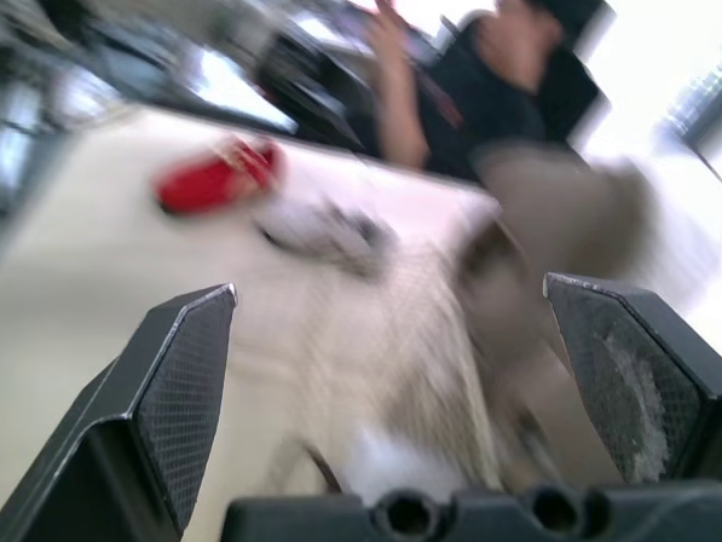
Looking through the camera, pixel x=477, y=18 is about 42.3 in away.
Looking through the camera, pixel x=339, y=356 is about 18.0 in away.
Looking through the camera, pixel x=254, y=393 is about 15.8 in away.
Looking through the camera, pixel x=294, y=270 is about 20.8 in away.
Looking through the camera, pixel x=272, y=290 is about 19.5 in away.
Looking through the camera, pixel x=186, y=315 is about 3.1 in away.
